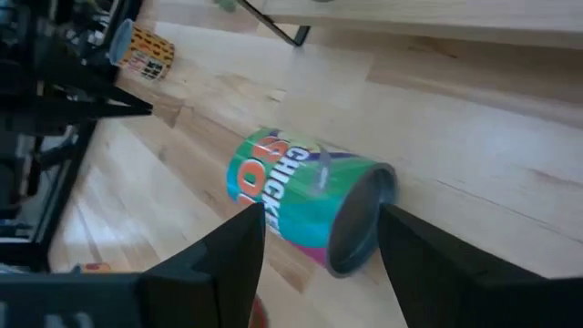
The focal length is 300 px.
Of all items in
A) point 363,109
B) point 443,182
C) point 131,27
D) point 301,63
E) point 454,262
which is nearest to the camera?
point 454,262

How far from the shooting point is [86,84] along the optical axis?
0.230 meters

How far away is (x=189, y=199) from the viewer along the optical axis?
319 mm

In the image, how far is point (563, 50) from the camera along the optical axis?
0.143 m

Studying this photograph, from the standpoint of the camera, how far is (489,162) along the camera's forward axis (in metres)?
0.153

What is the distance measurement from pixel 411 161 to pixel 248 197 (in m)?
0.099

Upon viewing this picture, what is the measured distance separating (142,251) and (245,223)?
1.088 feet

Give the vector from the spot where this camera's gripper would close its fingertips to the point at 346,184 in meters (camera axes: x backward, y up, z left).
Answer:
(-0.024, 0.011, -0.012)

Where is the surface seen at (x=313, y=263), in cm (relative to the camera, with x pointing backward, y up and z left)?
(-20.6, -6.7, -1.3)

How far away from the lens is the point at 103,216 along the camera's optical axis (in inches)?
17.99

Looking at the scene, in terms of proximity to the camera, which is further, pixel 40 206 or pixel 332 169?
pixel 40 206

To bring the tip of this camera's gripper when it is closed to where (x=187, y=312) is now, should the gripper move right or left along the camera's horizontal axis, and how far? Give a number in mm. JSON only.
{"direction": "left", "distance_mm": 28}

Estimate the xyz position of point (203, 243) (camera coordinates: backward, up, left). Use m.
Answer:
(-0.074, -0.019, 0.023)

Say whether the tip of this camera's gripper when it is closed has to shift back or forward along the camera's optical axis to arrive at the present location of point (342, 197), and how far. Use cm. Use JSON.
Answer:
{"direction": "forward", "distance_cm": 2.1}

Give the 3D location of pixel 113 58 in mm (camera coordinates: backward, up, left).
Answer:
(-408, 150, 252)

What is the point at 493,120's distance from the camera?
0.155 metres

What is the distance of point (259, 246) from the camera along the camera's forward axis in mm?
95

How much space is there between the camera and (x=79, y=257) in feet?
1.590

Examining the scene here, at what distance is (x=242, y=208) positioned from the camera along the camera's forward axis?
0.263 meters

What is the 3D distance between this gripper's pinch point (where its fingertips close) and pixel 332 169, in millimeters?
39

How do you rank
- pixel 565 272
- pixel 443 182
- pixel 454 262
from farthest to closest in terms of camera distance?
pixel 443 182
pixel 565 272
pixel 454 262

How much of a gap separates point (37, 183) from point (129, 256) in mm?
163

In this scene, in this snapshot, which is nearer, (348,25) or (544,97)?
(544,97)

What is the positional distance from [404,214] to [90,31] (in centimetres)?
69.9

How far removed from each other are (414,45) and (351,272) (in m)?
0.148

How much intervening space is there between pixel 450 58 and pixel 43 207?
29.68 inches
